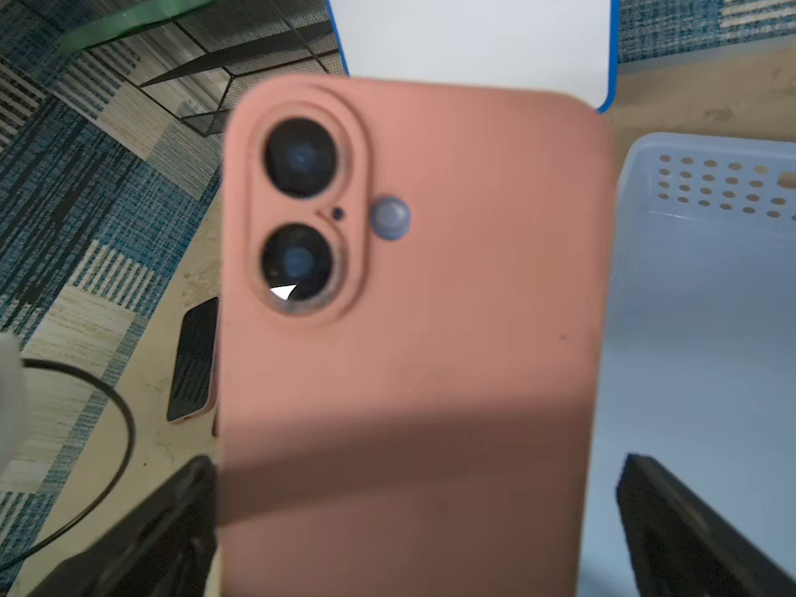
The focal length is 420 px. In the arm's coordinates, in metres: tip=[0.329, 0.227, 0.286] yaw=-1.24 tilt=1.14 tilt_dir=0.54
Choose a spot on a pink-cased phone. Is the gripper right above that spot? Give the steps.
Pink-cased phone: pixel (471, 306)
Where the gripper would land: (585, 546)
Gap right in the image ≈ 0.026 m (as if seen from straight overhead; perspective puts the point's pixel left of the landing spot)
Gap up in the image ≈ 0.018 m
Image right, in the arm's axes = (cos(yaw), sin(yaw)) = (cos(-1.24), sin(-1.24)) = (0.325, -0.946)
Image up, in the arm's axes = (-sin(yaw), cos(yaw)) = (0.946, 0.325)
Move = gap right · image right + gap up · image up = 0.026 · (0.325, -0.946) + 0.018 · (0.946, 0.325) = (0.025, -0.019) m
Goal = tip + move = (0.329, 0.227) + (0.025, -0.019) = (0.354, 0.208) m
Distance to move = √(0.025² + (-0.019)²) = 0.031 m
Lined up (within 0.02 m)? 0.031 ≥ 0.02, so no
